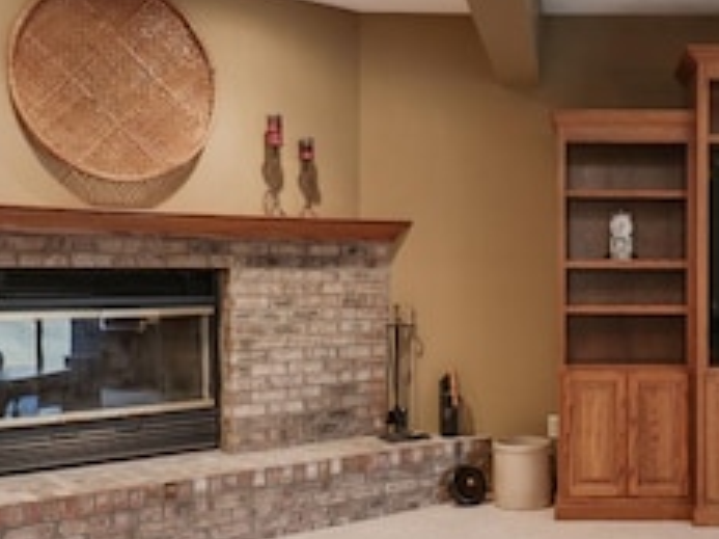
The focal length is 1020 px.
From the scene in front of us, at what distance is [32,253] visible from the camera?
471 cm

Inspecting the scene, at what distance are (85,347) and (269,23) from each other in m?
1.83

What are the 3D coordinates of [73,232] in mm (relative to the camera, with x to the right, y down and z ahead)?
(-1194, -145, 4706)

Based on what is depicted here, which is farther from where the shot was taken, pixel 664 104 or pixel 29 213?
pixel 664 104

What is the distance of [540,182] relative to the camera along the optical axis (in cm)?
565

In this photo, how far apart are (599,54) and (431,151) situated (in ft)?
3.48

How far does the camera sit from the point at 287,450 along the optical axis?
5.21m

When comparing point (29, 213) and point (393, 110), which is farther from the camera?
point (393, 110)

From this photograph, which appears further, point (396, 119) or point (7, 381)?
point (396, 119)

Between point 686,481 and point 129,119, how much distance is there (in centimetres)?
316

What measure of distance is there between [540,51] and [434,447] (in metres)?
2.20

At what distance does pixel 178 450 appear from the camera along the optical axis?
16.9 ft

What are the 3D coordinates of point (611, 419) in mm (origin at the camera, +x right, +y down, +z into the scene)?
(1272, 752, 4962)

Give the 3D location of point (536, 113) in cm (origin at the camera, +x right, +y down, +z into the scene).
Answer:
(100, -86, 566)

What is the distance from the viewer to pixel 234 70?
526cm

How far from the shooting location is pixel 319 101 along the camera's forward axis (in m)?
5.56

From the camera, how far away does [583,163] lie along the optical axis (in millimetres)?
5495

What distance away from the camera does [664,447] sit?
4.91 meters

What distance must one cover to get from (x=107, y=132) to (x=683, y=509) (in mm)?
3250

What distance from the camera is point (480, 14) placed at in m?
4.34

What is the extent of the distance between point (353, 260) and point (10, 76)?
1840 millimetres
